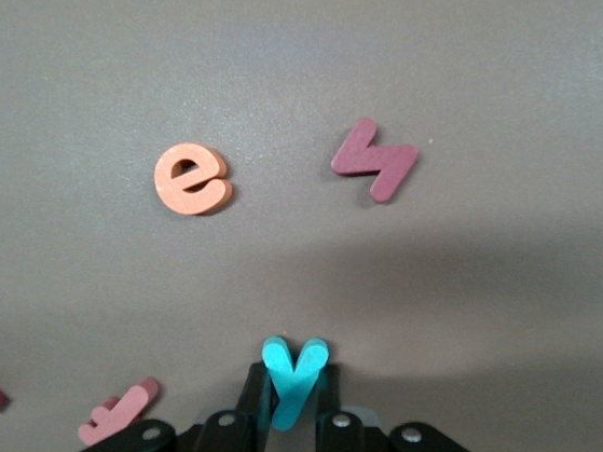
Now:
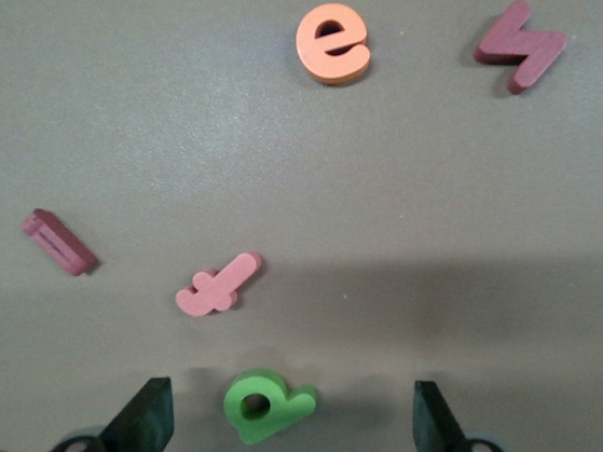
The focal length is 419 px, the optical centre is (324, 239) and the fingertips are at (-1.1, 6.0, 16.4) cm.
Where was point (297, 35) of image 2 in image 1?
[155, 175]
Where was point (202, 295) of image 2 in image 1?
[101, 428]
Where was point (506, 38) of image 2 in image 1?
[355, 156]
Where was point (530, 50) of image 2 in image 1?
[381, 165]
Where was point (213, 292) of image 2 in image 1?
[111, 425]
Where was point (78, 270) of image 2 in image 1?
out of view
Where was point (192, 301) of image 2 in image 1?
[93, 434]
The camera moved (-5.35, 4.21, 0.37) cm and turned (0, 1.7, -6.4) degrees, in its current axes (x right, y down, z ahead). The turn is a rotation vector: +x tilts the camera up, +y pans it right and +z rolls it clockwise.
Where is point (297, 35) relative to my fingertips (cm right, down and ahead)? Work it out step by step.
In image 1: (155, 175)
Lens distortion: small
Without the rotation = (155, 175) rotated by (0, -1.7, 6.4) degrees = (149, 155)
Shift in x = 149 − 297 = -148 px
Pixels from centre = 149 − 324 = -175 px
Depth = (focal length × move right − pixels from centre × move ahead) ÷ shift = (419 × (-5.35) − (-175) × 0.37) ÷ (-148) = (-2241.65 − (-64.75)) ÷ (-148) = -2176.9 ÷ (-148) = 14.7 cm
Right of the camera = (x − centre x) × depth ÷ focal length = (297 − 324) × 14.7 ÷ 419 = -0.9 cm
Down from the camera = (y − centre y) × depth ÷ focal length = (35 − 239) × 14.7 ÷ 419 = -7.2 cm
From the fingertips = (right, down, depth) − fingertips = (-0.9, -7.2, 14.7) − (-1.1, 6.0, 16.4) = (0.2, -13.2, -1.7) cm
Would the fingertips close on that exact spot? no
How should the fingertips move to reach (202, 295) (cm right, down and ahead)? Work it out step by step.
In image 1: (101, 428)
Lens distortion: small
Without the rotation = (101, 428) rotated by (0, -1.7, 6.4) degrees = (65, 404)
Shift in x = 65 − 202 = -137 px
Pixels from centre = 65 − 324 = -259 px
Depth = (focal length × move right − pixels from centre × move ahead) ÷ shift = (419 × (-5.35) − (-259) × 0.37) ÷ (-137) = (-2241.65 − (-95.83)) ÷ (-137) = -2145.82 ÷ (-137) = 15.7 cm
Right of the camera = (x − centre x) × depth ÷ focal length = (202 − 324) × 15.7 ÷ 419 = -4.6 cm
Down from the camera = (y − centre y) × depth ÷ focal length = (295 − 239) × 15.7 ÷ 419 = 2.1 cm
From the fingertips = (right, down, depth) − fingertips = (-4.6, 2.1, 15.7) − (-1.1, 6.0, 16.4) = (-3.5, -3.9, -0.7) cm
Would the fingertips close on that exact spot? no
